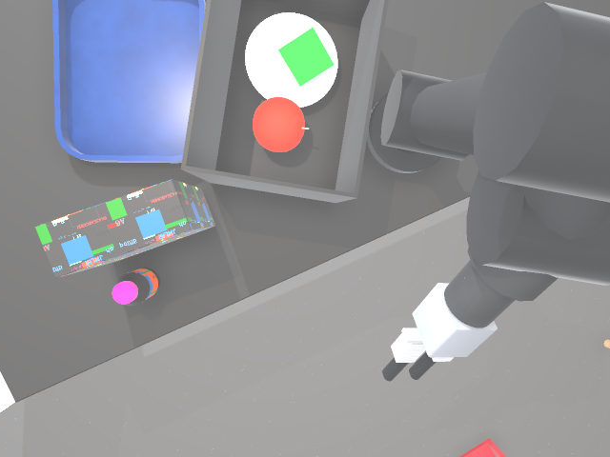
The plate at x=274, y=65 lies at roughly 72.3 cm from the camera.
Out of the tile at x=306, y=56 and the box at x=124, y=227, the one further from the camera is the tile.
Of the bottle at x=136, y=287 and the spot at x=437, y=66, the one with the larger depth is the spot at x=437, y=66.
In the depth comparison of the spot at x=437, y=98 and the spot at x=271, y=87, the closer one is the spot at x=437, y=98.
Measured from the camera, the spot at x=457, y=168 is 76.9 cm away.
